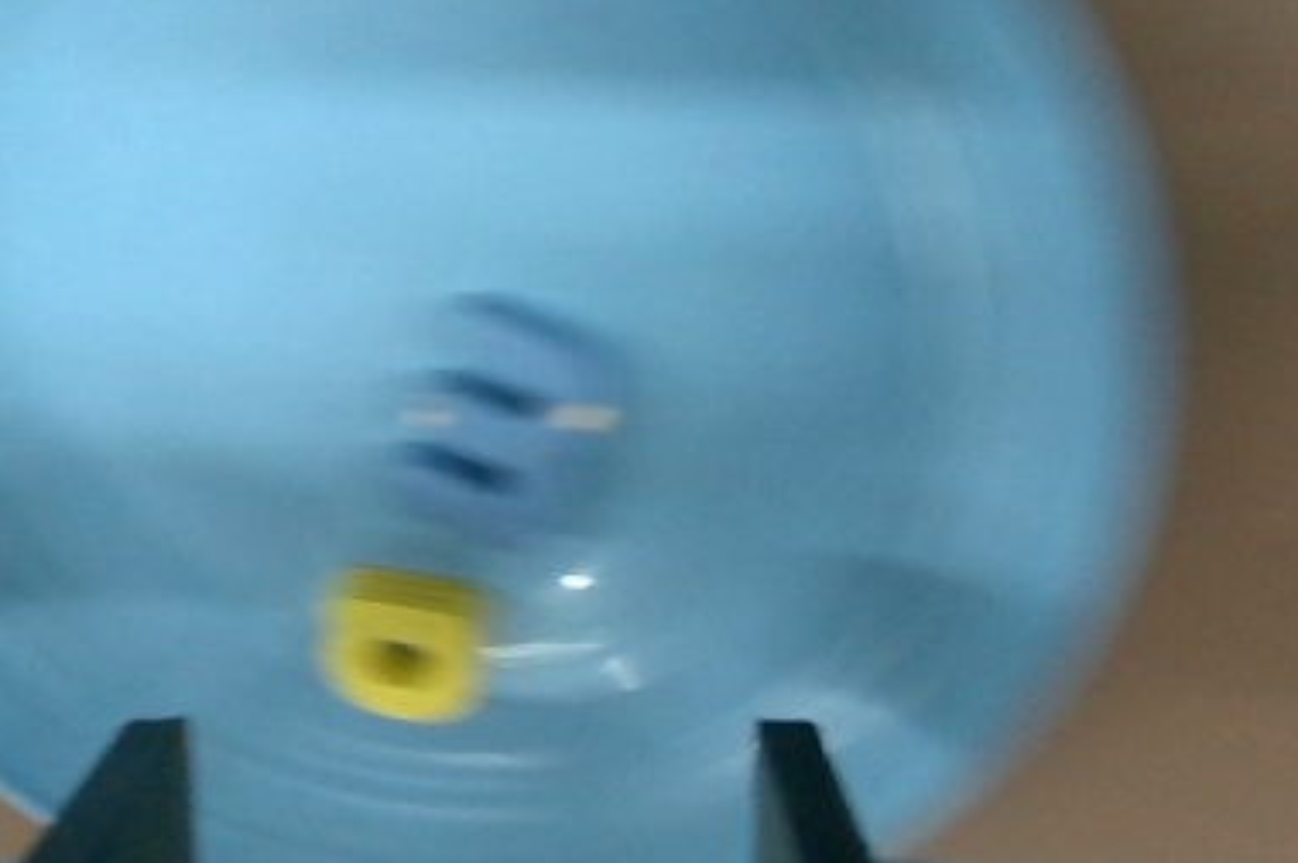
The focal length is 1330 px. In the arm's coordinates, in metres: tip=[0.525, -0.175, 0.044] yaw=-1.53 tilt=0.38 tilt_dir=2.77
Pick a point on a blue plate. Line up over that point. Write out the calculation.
Blue plate: at (1, 121)
Where the gripper would land: (532, 557)
Offset right in the picture ≈ -0.073 m
Offset up in the picture ≈ 0.068 m
Picture right, in the arm's axes = (cos(yaw), sin(yaw)) = (cos(-1.53), sin(-1.53)) = (0.041, -0.999)
Picture up, in the arm's axes = (-sin(yaw), cos(yaw)) = (0.999, 0.041)
Move = offset right · picture right + offset up · picture up = -0.073 · (0.041, -0.999) + 0.068 · (0.999, 0.041) = (0.065, 0.076) m
Goal = tip + move = (0.525, -0.175) + (0.065, 0.076) = (0.590, -0.099) m
Distance to move = √(0.065² + 0.076²) = 0.100 m
Lined up before moving (within 0.02 m)? 0.100 ≥ 0.02, so no
